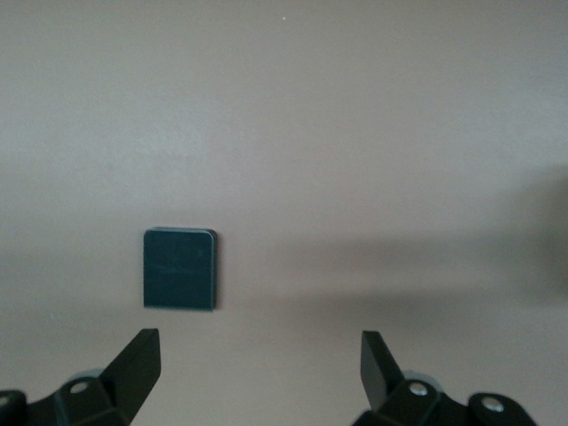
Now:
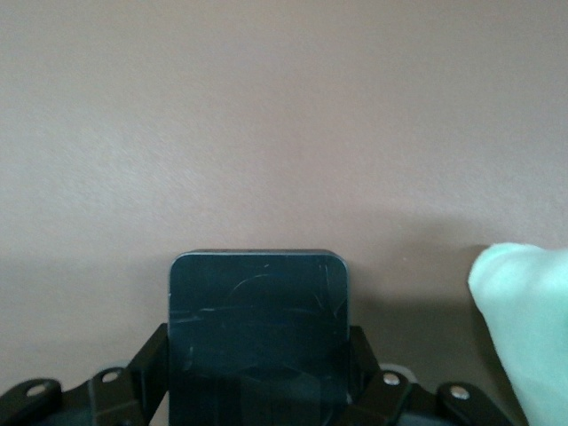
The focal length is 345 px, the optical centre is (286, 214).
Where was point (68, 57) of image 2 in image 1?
[389, 110]
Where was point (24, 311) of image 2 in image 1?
[393, 237]
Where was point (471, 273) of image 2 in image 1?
out of view
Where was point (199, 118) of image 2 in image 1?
[461, 131]
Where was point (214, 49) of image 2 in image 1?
[463, 93]
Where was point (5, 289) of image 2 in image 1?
[383, 228]
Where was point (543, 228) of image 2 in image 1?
out of view
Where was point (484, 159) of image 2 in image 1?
out of view
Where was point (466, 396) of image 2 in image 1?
on the gripper
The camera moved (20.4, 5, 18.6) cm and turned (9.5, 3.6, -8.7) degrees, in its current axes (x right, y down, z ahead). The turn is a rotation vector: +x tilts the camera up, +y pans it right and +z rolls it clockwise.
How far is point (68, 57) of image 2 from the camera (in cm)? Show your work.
In image 1: (389, 110)
Lens distortion: small
With the camera's turn undone = (389, 110) rotated by (-9.5, -3.6, 8.7) degrees = (373, 185)
Disparity in x = 373 - 68 = 305 px
Pixels from centre = 373 - 286 = 87 px
Depth = (focal length * move right - pixels from centre * move ahead) / disparity = (345 * 20.4 - 87 * 18.6) / 305 = (7038 - 1618.2) / 305 = 5419.8 / 305 = 17.8 cm
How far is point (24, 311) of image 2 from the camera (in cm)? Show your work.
In image 1: (393, 237)
Lens distortion: small
With the camera's turn undone = (393, 237) rotated by (-9.5, -3.6, 8.7) degrees = (363, 309)
Disparity in x = 363 - 24 = 339 px
Pixels from centre = 363 - 286 = 77 px
Depth = (focal length * move right - pixels from centre * move ahead) / disparity = (345 * 20.4 - 77 * 18.6) / 339 = (7038 - 1432.2) / 339 = 5605.8 / 339 = 16.5 cm
